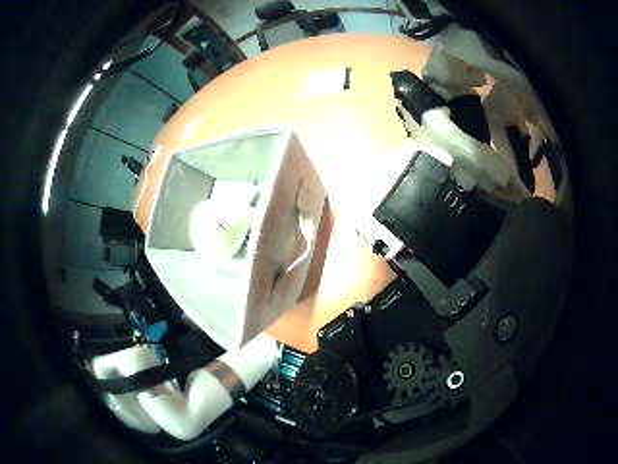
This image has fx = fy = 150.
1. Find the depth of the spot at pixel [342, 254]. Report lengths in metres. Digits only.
0.245
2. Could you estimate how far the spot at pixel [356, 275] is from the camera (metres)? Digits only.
0.232
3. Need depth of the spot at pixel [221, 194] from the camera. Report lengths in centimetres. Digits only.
35.6
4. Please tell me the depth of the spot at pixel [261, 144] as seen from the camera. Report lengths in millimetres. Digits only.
156
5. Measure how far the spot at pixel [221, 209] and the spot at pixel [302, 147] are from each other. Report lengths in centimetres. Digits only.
17.4
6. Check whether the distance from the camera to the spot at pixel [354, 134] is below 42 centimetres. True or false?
True.
